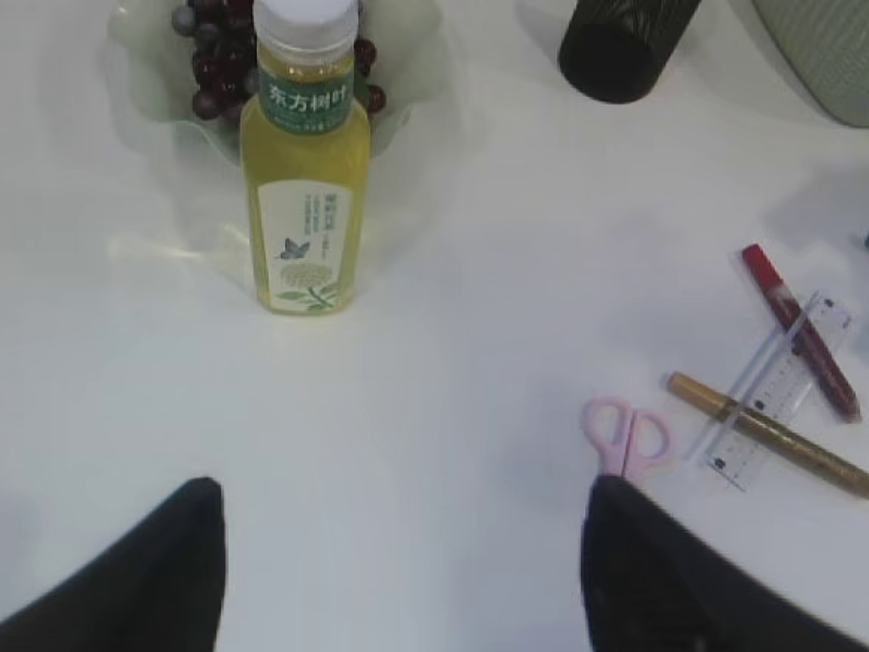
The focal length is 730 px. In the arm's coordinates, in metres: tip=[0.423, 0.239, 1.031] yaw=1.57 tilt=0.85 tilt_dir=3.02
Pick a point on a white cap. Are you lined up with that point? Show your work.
White cap: at (293, 29)
Spot straight below the gripper: (324, 650)
Gap right in the picture ≈ -0.031 m
Gap up in the picture ≈ 0.201 m
Picture right, in the arm's axes = (cos(yaw), sin(yaw)) = (cos(1.57), sin(1.57)) = (0.001, 1.000)
Picture up, in the arm's axes = (-sin(yaw), cos(yaw)) = (-1.000, 0.001)
Move = gap right · picture right + gap up · picture up = -0.031 · (0.001, 1.000) + 0.201 · (-1.000, 0.001) = (-0.201, -0.031) m
Goal = tip + move = (0.423, 0.239) + (-0.201, -0.031) = (0.222, 0.208) m
Distance to move = √((-0.201)² + (-0.031)²) = 0.203 m
Lined up (within 0.02 m)? 0.203 ≥ 0.02, so no
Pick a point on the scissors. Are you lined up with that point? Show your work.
Scissors: at (621, 455)
Spot straight below the gripper: (324, 650)
Gap right in the picture ≈ 0.167 m
Gap up in the picture ≈ 0.105 m
Picture right, in the arm's axes = (cos(yaw), sin(yaw)) = (cos(1.57), sin(1.57)) = (0.001, 1.000)
Picture up, in the arm's axes = (-sin(yaw), cos(yaw)) = (-1.000, 0.001)
Move = gap right · picture right + gap up · picture up = 0.167 · (0.001, 1.000) + 0.105 · (-1.000, 0.001) = (-0.105, 0.167) m
Goal = tip + move = (0.423, 0.239) + (-0.105, 0.167) = (0.318, 0.406) m
Distance to move = √((-0.105)² + 0.167²) = 0.197 m
Lined up (within 0.02 m)? 0.197 ≥ 0.02, so no
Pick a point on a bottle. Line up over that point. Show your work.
Bottle: at (306, 130)
Spot straight below the gripper: (324, 650)
Gap right in the picture ≈ -0.024 m
Gap up in the picture ≈ 0.197 m
Picture right, in the arm's axes = (cos(yaw), sin(yaw)) = (cos(1.57), sin(1.57)) = (0.001, 1.000)
Picture up, in the arm's axes = (-sin(yaw), cos(yaw)) = (-1.000, 0.001)
Move = gap right · picture right + gap up · picture up = -0.024 · (0.001, 1.000) + 0.197 · (-1.000, 0.001) = (-0.197, -0.024) m
Goal = tip + move = (0.423, 0.239) + (-0.197, -0.024) = (0.226, 0.215) m
Distance to move = √((-0.197)² + (-0.024)²) = 0.198 m
Lined up to begin with (within 0.02 m)? 0.198 ≥ 0.02, so no
